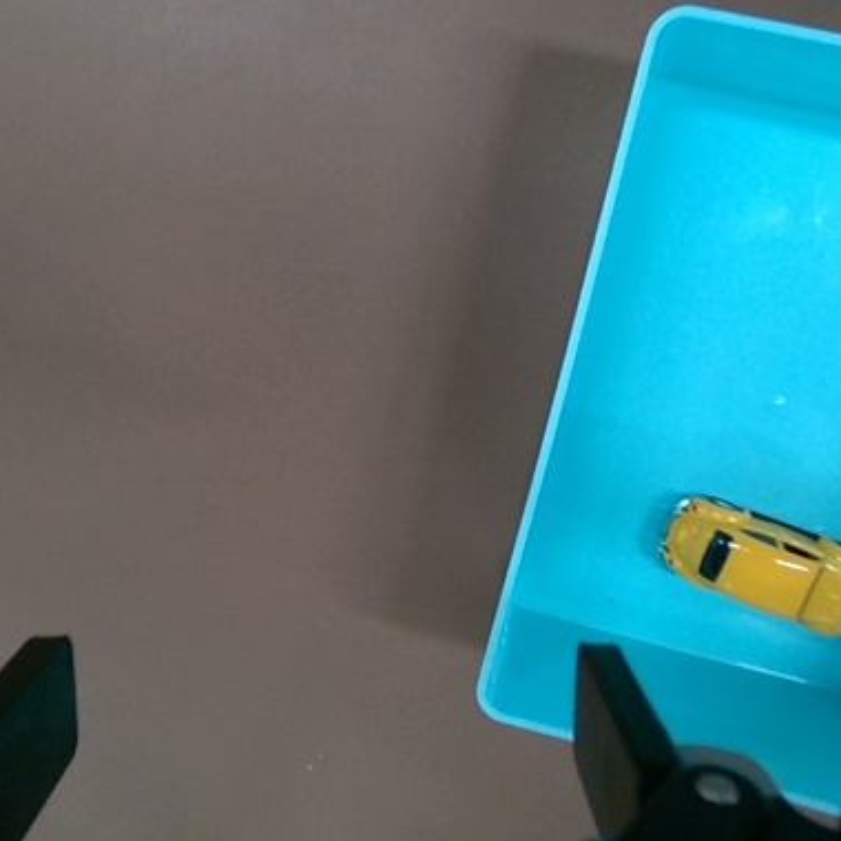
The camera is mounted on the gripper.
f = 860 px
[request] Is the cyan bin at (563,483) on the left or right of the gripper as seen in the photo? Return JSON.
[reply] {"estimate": "right"}
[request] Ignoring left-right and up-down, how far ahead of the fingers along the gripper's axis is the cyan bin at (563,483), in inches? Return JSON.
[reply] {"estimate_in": 11.6}
